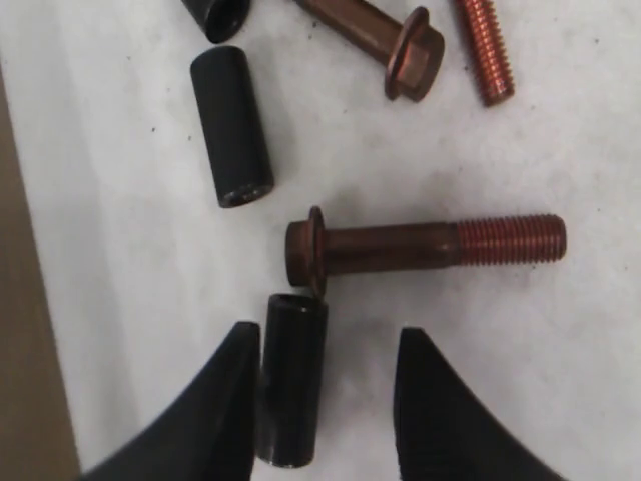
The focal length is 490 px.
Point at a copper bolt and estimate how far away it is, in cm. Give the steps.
Pixel: (421, 246)
Endpoints: (285, 252), (564, 252)
Apparent size = 564 - 285 = 279 px
Real size: about 6.9 cm
Depth = focal length * real size / apparent size = 490 * 6.9 / 279 = 12.1 cm
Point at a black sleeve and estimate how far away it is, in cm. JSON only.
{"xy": [291, 379], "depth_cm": 12.6}
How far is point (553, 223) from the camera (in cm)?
12.2
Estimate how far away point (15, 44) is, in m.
0.169
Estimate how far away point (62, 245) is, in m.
0.161
